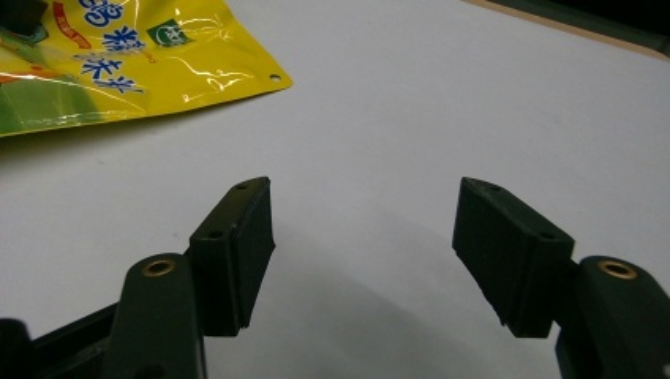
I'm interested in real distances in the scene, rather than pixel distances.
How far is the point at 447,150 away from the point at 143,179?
14.3cm

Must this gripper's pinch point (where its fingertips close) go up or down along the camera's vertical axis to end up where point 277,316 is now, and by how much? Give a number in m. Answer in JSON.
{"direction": "down", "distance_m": 0.035}

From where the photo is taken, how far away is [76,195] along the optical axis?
0.13 meters

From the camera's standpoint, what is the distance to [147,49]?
192 millimetres

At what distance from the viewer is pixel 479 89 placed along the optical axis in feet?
0.73

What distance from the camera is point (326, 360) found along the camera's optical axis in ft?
0.34

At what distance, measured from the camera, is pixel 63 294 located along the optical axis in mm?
108

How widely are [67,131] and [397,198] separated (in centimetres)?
15.2

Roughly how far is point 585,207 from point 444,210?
2.84 inches

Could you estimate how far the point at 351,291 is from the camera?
120 mm

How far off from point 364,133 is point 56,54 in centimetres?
16.4

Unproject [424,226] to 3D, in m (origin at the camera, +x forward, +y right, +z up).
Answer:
(0.143, 0.037, -0.016)

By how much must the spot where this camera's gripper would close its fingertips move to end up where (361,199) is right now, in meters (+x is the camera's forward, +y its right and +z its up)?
(0.036, 0.003, 0.002)

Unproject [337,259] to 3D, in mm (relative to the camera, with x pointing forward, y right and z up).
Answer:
(128, 1, -26)

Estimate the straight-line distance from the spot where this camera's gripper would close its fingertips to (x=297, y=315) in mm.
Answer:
41

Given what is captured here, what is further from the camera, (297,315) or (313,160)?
(313,160)

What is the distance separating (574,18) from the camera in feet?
1.19

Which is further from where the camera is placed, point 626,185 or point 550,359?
point 626,185

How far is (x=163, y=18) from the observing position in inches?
8.46

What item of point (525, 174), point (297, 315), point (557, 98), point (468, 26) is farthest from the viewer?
point (468, 26)

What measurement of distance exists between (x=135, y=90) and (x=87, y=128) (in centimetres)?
2.8

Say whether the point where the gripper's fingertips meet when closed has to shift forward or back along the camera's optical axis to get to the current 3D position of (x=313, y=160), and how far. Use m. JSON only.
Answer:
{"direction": "forward", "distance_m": 0.048}

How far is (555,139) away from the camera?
0.20 m

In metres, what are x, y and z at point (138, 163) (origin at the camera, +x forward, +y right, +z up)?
(0.147, -0.084, 0.011)

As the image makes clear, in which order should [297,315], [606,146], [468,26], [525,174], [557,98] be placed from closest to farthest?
[297,315] < [525,174] < [606,146] < [557,98] < [468,26]

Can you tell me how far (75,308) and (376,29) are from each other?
252 millimetres
